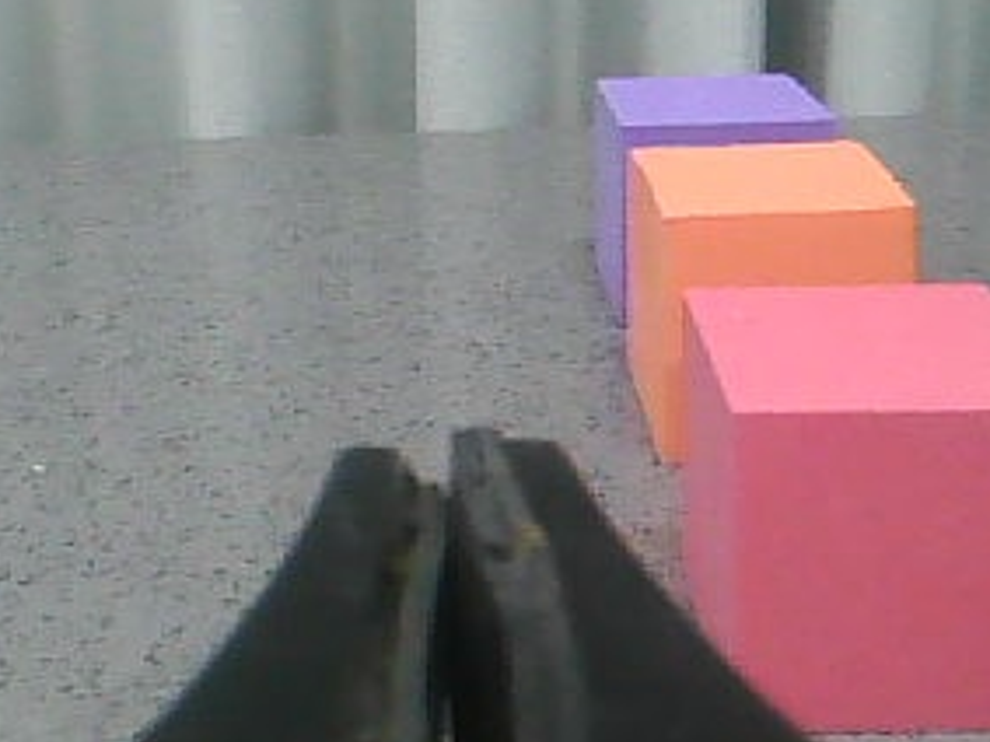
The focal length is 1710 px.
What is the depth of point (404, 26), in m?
0.73
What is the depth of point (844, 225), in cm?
39.0
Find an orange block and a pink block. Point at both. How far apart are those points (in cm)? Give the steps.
Orange block: at (813, 211), depth ≈ 38.9 cm
Pink block: at (893, 439), depth ≈ 28.6 cm
Gap in the image plane ≈ 3.6 cm
Depth gap = 38.9 - 28.6 = 10.3 cm
Straight-line distance = sqrt(gap in the image plane^2 + depth gap^2) = sqrt(3.6^2 + 10.3^2) = 10.9 cm
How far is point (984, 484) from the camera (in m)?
0.29
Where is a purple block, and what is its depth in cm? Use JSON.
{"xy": [634, 106], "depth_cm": 49.9}
